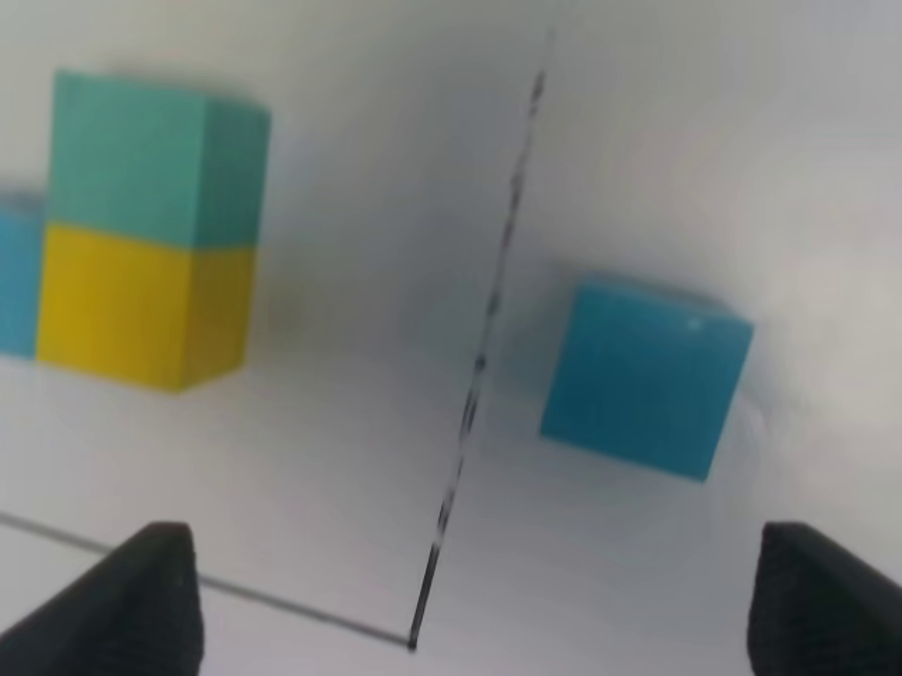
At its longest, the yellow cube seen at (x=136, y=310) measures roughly 55 mm.
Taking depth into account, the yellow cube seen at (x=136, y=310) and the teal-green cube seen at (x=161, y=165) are 36 mm apart.
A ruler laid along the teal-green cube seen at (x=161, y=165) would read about 54 mm.
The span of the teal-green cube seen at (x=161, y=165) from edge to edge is 36 mm.
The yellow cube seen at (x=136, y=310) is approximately 35 mm in width.
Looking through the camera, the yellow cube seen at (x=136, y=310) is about 211 mm away.
